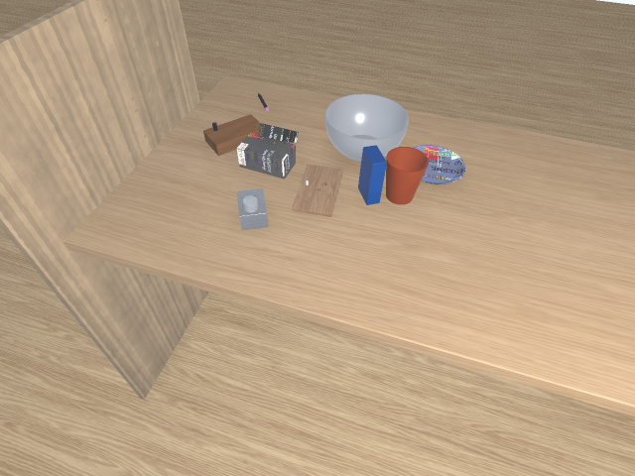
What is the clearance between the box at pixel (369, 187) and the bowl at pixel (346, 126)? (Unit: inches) 1.6
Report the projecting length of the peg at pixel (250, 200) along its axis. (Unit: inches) 0.8
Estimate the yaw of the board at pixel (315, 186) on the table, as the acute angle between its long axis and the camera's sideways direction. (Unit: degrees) 78
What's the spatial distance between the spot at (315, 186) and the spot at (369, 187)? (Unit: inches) 4.7
